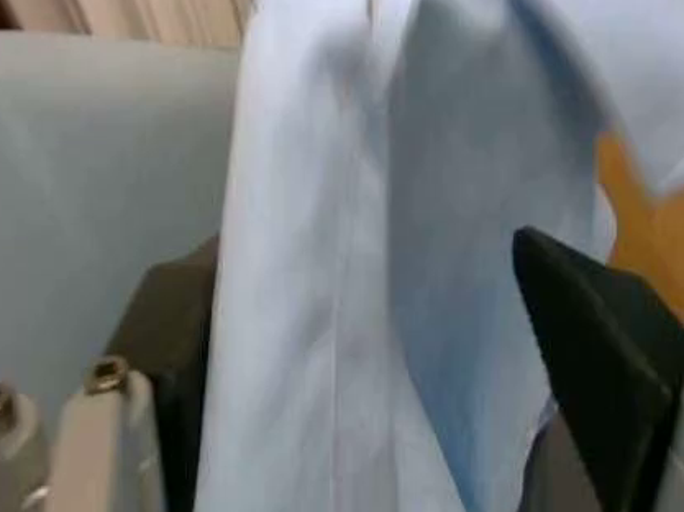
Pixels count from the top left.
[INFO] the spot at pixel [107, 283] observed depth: 0.732 meters
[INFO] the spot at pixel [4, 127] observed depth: 0.612 meters
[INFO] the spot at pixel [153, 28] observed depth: 1.089 meters
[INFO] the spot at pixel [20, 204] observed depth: 0.616 meters
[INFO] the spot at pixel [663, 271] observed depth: 1.067 meters
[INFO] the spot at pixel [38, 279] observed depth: 0.617 meters
